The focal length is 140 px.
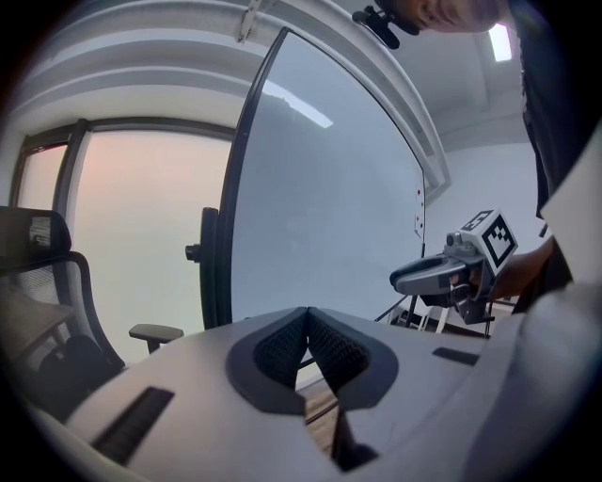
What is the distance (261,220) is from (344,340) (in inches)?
7.24

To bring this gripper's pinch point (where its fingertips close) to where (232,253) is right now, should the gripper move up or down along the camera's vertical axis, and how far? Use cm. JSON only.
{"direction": "up", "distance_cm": 3.4}

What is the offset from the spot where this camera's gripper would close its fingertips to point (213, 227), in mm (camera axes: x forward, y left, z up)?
(53, 122, 69)

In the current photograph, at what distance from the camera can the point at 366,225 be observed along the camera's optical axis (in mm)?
366

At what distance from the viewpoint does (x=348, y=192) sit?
314mm

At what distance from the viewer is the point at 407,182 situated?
592mm

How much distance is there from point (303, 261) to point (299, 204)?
0.101 meters

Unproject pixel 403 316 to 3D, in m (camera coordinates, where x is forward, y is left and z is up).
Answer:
(1.401, -1.248, -0.952)

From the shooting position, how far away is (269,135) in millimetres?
198

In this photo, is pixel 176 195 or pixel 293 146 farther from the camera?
pixel 176 195

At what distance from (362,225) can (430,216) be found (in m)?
2.270

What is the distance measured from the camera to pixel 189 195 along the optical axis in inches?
27.51

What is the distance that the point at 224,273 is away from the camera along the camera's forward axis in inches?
6.94

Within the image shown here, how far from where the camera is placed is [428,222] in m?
1.742

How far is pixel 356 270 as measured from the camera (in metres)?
0.354

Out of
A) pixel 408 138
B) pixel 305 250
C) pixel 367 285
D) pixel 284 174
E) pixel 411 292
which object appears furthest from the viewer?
pixel 408 138

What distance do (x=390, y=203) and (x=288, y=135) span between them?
428mm

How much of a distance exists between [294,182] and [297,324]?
8.36 inches

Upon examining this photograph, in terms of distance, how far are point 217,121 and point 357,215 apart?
1.011 m

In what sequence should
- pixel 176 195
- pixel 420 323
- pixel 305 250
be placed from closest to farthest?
pixel 305 250, pixel 176 195, pixel 420 323

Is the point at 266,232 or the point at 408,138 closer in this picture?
the point at 266,232

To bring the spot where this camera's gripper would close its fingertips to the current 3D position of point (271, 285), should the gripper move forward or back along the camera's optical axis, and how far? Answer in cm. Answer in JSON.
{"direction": "forward", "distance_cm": 11.3}

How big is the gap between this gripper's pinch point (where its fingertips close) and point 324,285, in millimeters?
187

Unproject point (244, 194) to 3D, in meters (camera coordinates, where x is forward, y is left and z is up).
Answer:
(0.189, 0.083, 0.065)

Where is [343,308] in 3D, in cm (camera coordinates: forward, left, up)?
(33.5, -10.5, -17.6)

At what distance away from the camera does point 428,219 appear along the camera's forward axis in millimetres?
1743

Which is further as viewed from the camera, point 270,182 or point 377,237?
point 377,237
